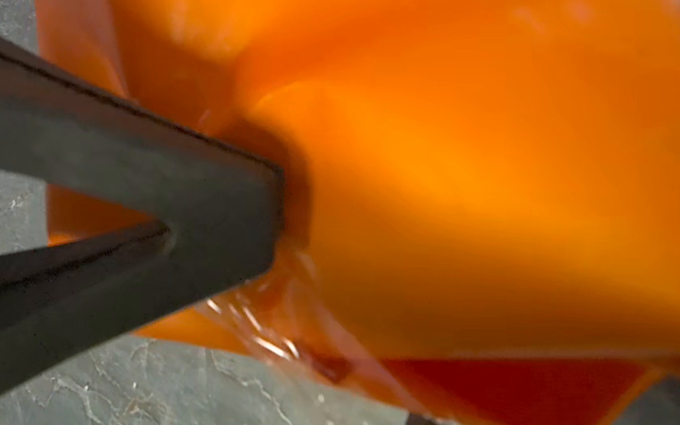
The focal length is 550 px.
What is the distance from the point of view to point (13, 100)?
6.1 centimetres

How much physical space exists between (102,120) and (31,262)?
0.037 m

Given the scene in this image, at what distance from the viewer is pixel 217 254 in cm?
7.8

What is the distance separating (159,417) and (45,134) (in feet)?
0.545

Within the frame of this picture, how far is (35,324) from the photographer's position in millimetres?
74

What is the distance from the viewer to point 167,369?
0.204 metres

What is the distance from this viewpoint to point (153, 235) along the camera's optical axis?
8.1 centimetres

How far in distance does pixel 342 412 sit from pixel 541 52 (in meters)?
0.121

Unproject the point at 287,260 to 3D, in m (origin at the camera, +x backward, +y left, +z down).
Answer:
(-0.090, 0.009, 0.007)

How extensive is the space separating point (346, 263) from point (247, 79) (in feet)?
0.101

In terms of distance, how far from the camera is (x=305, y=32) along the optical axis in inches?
3.27

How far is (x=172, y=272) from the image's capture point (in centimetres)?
7.8

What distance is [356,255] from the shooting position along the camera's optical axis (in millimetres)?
84

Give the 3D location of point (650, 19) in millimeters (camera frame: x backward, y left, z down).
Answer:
(-69, -32, -20)

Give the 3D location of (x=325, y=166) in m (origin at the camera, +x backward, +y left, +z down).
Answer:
(-0.082, 0.003, -0.006)

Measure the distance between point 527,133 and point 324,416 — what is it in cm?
12.0

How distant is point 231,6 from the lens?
3.49 inches
